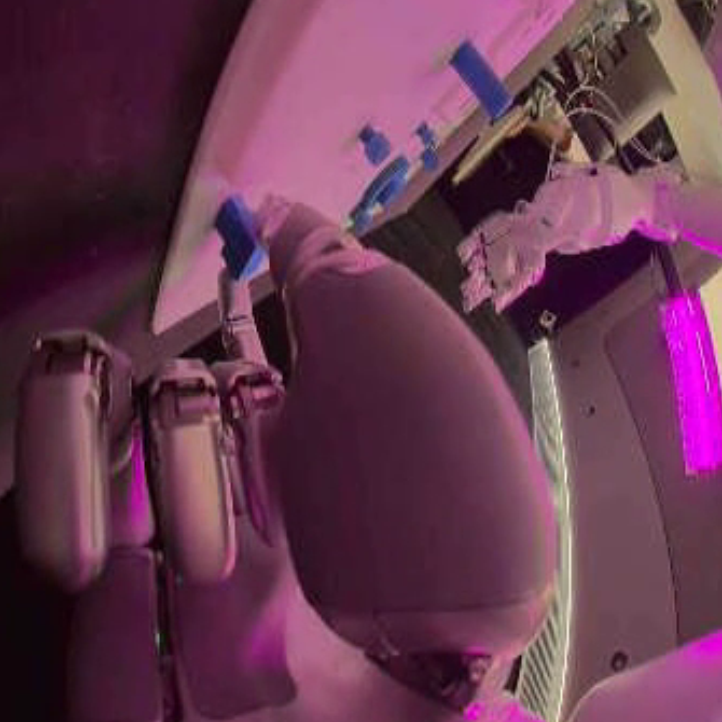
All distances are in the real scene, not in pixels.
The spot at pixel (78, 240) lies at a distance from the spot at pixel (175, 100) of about 51 millimetres.
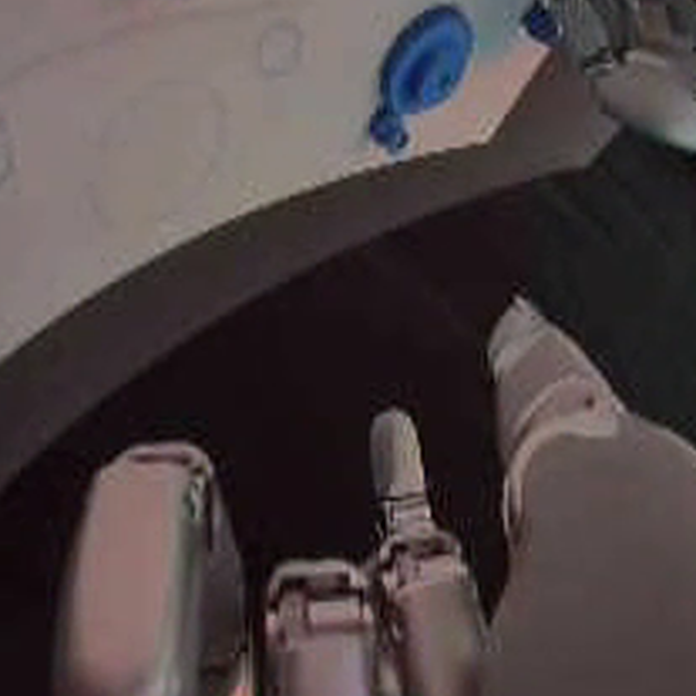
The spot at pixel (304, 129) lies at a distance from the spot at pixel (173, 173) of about 76 millimetres.
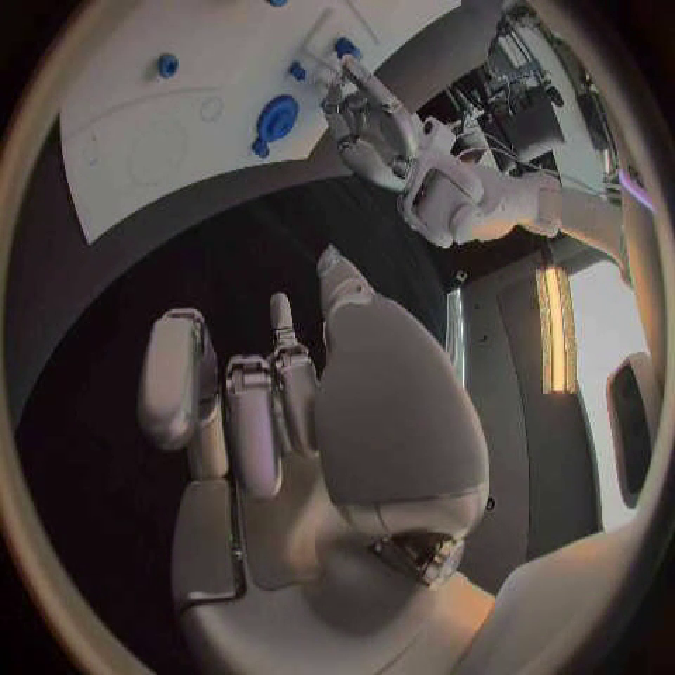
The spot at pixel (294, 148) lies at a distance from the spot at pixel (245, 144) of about 123 millimetres.
